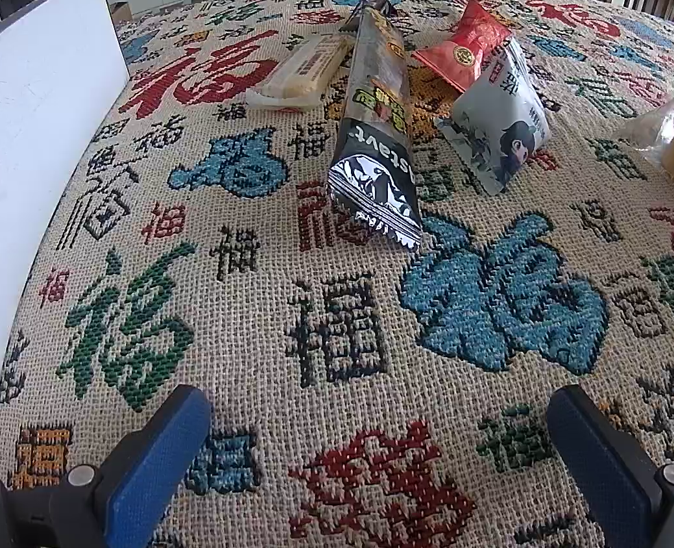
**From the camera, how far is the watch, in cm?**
no watch in view

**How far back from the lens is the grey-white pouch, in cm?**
14.6 centimeters

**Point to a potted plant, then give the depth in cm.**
no potted plant visible

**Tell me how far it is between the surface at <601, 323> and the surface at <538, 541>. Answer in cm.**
7.7 centimeters

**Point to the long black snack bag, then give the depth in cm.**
<375, 133>, 14.8 centimeters

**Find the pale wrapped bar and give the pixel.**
<306, 71>

